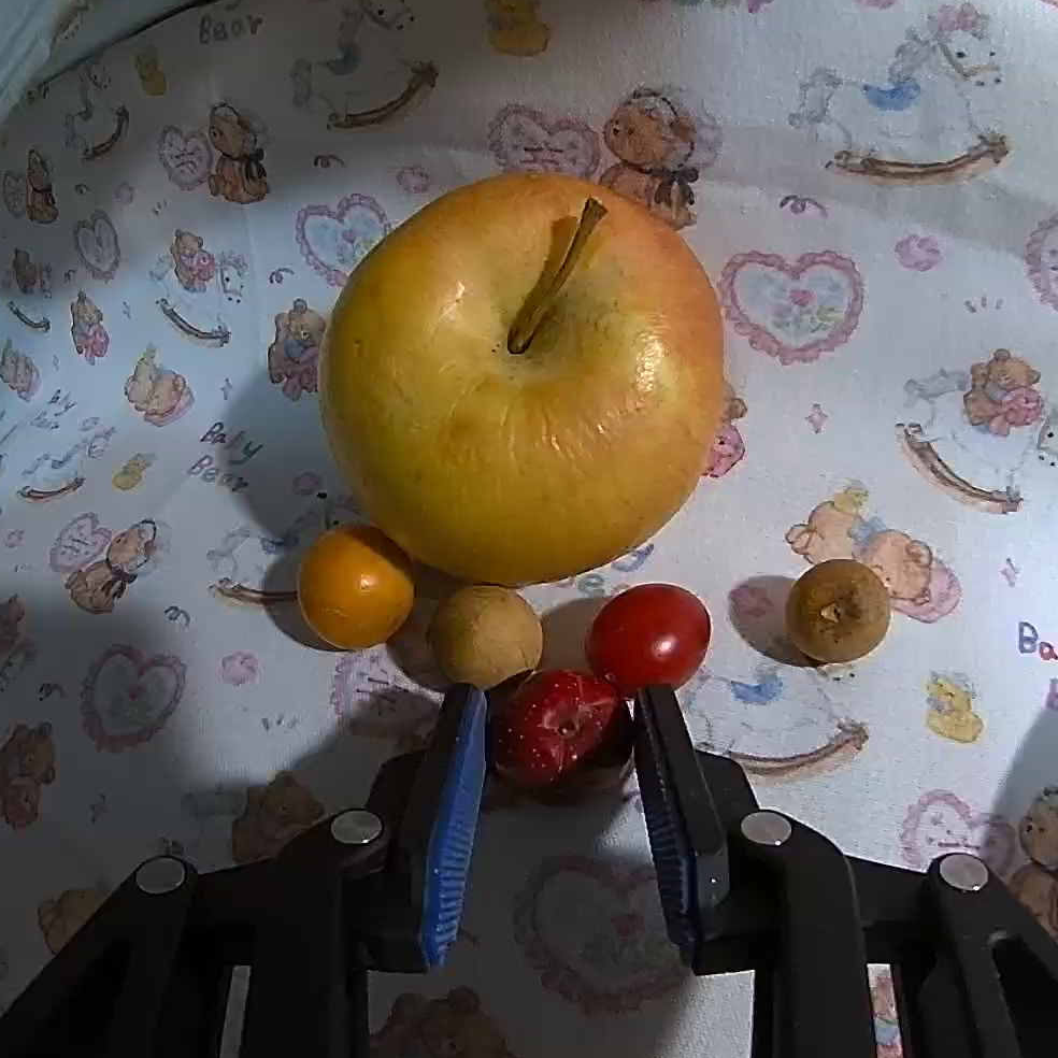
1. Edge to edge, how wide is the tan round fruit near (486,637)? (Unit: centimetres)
2.2 cm.
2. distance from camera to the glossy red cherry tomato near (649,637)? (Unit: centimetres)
12.9 cm.
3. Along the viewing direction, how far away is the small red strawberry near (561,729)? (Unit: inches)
4.5 in.
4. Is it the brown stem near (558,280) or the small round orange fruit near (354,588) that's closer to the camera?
The brown stem.
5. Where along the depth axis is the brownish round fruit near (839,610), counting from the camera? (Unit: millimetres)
129 mm.
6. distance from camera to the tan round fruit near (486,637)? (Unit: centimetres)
12.9 cm.
